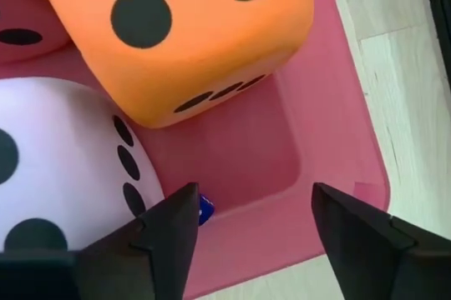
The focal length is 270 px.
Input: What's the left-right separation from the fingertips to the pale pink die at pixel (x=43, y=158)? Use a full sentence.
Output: The TCP must translate sideways to align with the pale pink die at pixel (x=43, y=158), by 0.065 metres left.
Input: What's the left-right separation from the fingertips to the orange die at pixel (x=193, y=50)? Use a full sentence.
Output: The TCP must translate sideways to align with the orange die at pixel (x=193, y=50), by 0.022 metres left.
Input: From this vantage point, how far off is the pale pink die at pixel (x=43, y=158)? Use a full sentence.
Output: Looking through the camera, the pale pink die at pixel (x=43, y=158) is about 0.077 metres away.
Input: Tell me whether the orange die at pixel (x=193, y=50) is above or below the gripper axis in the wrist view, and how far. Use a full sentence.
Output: On the wrist cam picture, the orange die at pixel (x=193, y=50) is away from where the fingers aim, vertically, by 0.055 metres up.
